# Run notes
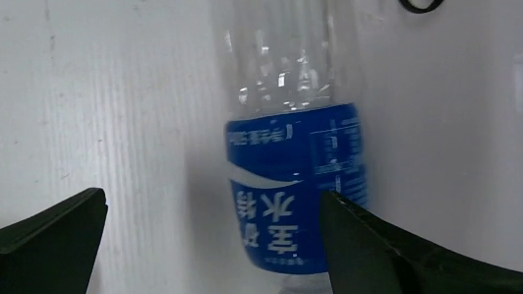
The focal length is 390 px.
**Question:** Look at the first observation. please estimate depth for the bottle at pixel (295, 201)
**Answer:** Around 15.6 centimetres

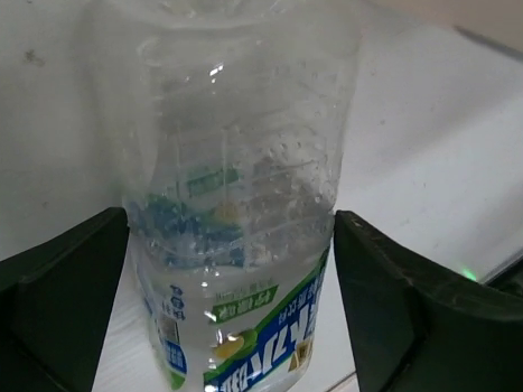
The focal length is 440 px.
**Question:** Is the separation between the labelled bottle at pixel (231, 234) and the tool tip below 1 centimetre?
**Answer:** Nope

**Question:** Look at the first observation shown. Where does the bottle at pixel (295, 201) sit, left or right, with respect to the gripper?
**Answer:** Right

